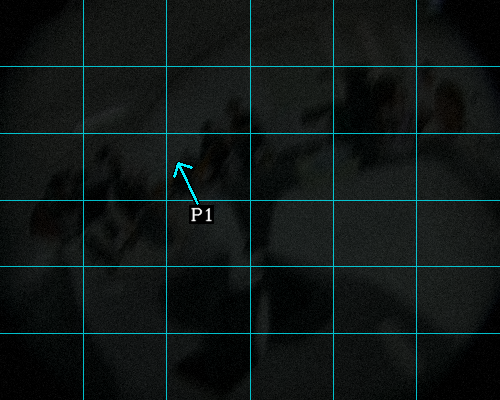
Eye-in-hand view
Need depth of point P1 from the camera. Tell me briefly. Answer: Estimated at 3.17m.
